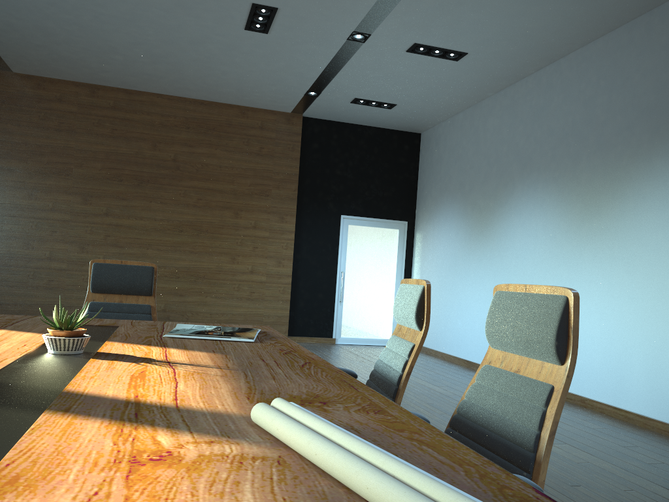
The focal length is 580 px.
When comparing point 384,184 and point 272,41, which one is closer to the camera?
point 272,41

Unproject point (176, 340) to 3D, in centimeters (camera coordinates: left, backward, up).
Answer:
(67, -243, -26)

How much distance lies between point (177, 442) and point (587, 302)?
5.54 meters

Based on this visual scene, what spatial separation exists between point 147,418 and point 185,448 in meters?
0.22

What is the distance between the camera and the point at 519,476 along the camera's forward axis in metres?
1.34

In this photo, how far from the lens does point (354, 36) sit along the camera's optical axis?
6280 millimetres

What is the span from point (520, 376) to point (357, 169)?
8370mm

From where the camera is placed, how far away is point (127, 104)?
866 centimetres

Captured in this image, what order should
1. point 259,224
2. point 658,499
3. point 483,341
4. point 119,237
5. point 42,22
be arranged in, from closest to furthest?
1. point 658,499
2. point 42,22
3. point 483,341
4. point 119,237
5. point 259,224

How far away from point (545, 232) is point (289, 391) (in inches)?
222

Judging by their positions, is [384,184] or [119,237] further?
[384,184]

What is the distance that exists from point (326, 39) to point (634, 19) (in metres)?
3.05

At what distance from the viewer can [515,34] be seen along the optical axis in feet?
19.5

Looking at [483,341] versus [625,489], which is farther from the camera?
[483,341]

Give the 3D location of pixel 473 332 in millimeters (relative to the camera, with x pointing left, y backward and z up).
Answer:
(-1895, -7898, -745)

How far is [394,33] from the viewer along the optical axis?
608 centimetres

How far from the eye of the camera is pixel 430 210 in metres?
9.47

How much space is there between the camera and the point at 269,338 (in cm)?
272

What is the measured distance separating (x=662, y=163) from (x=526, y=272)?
2104mm

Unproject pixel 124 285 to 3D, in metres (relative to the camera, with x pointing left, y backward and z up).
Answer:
(1.28, -3.53, -0.05)

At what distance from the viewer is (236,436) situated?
42.1 inches

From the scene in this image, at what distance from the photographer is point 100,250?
8.59 m

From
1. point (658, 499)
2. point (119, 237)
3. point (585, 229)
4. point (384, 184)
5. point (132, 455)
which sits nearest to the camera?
point (132, 455)
